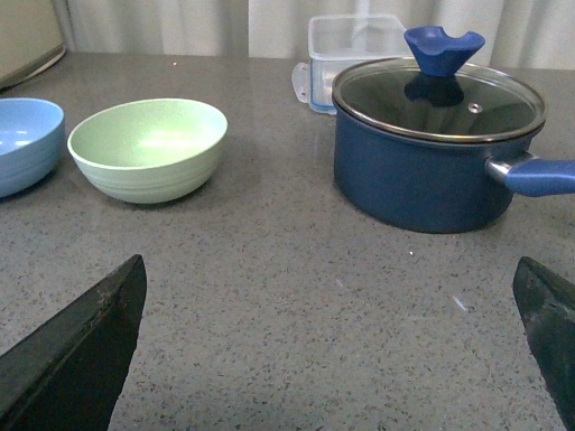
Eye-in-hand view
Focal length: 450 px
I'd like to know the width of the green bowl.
Approx. 12.2 cm
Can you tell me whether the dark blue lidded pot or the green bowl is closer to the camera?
The dark blue lidded pot
